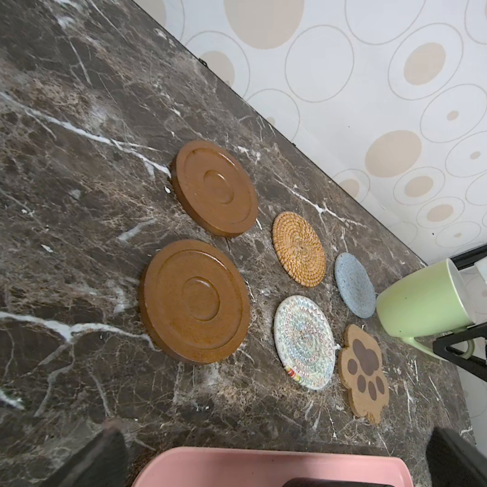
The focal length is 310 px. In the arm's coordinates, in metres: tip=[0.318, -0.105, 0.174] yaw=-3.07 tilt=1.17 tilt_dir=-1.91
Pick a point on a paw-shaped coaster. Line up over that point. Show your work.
Paw-shaped coaster: at (362, 374)
Spot straight below the gripper: (97, 460)
Error right in the image ≈ 0.316 m
Error up in the image ≈ 0.101 m
Image right, in the arm's axes = (cos(yaw), sin(yaw)) = (cos(-3.07), sin(-3.07)) = (-0.997, -0.072)
Image up, in the arm's axes = (-sin(yaw), cos(yaw)) = (0.072, -0.997)
Move = error right × image right + error up × image up = 0.316 × (-0.997, -0.072) + 0.101 × (0.072, -0.997) = (-0.308, -0.123) m
Goal = tip + move = (0.318, -0.105) + (-0.308, -0.123) = (0.010, -0.228) m
Distance to move = √((-0.308)² + (-0.123)²) = 0.332 m
Lined up to begin with (within 0.02 m)? 0.332 ≥ 0.02, so no
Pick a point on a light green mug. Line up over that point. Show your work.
Light green mug: at (419, 306)
Spot straight below the gripper: (97, 460)
Error right in the image ≈ 0.302 m
Error up in the image ≈ 0.160 m
Image right, in the arm's axes = (cos(yaw), sin(yaw)) = (cos(-3.07), sin(-3.07)) = (-0.997, -0.072)
Image up, in the arm's axes = (-sin(yaw), cos(yaw)) = (0.072, -0.997)
Move = error right × image right + error up × image up = 0.302 × (-0.997, -0.072) + 0.160 × (0.072, -0.997) = (-0.290, -0.181) m
Goal = tip + move = (0.318, -0.105) + (-0.290, -0.181) = (0.028, -0.286) m
Distance to move = √((-0.290)² + (-0.181)²) = 0.342 m
Lined up to begin with (within 0.02 m)? 0.342 ≥ 0.02, so no
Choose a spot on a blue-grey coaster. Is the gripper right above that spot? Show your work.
Blue-grey coaster: at (352, 279)
Spot straight below the gripper: (97, 460)
Error right in the image ≈ 0.320 m
Error up in the image ≈ 0.243 m
Image right, in the arm's axes = (cos(yaw), sin(yaw)) = (cos(-3.07), sin(-3.07)) = (-0.997, -0.072)
Image up, in the arm's axes = (-sin(yaw), cos(yaw)) = (0.072, -0.997)
Move = error right × image right + error up × image up = 0.320 × (-0.997, -0.072) + 0.243 × (0.072, -0.997) = (-0.302, -0.265) m
Goal = tip + move = (0.318, -0.105) + (-0.302, -0.265) = (0.016, -0.370) m
Distance to move = √((-0.302)² + (-0.265)²) = 0.402 m
Lined up (within 0.02 m)? 0.402 ≥ 0.02, so no
